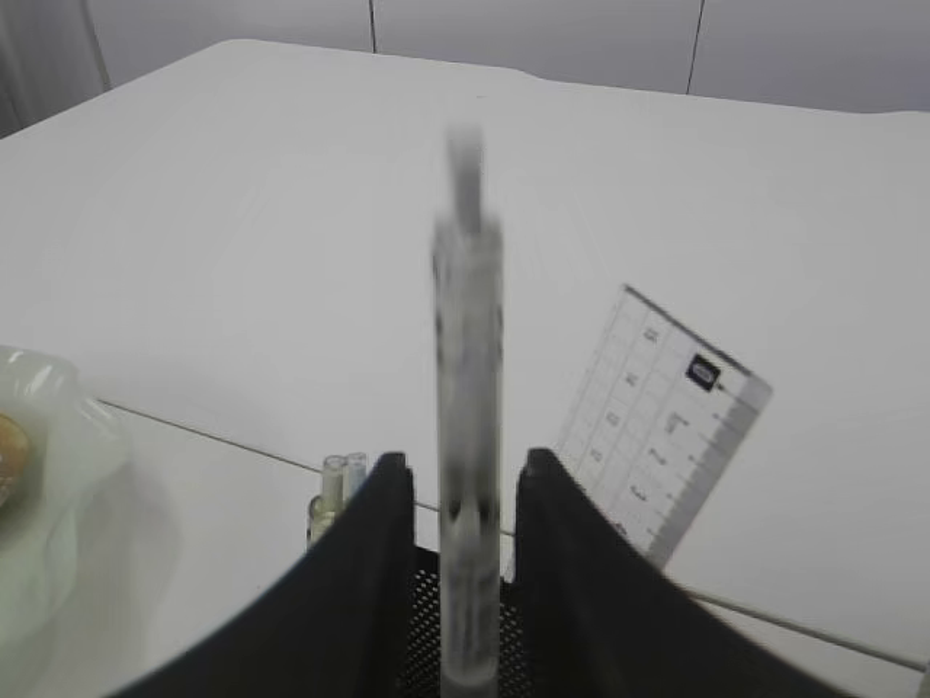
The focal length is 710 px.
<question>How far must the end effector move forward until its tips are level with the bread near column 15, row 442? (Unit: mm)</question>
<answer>Roughly 178mm.</answer>
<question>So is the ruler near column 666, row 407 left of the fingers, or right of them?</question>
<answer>Right.</answer>
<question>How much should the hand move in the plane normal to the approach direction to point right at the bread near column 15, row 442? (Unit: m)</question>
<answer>Left: 0.198m, down: 0.110m.</answer>
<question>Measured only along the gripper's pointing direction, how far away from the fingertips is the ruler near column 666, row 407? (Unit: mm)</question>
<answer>Roughly 5mm.</answer>
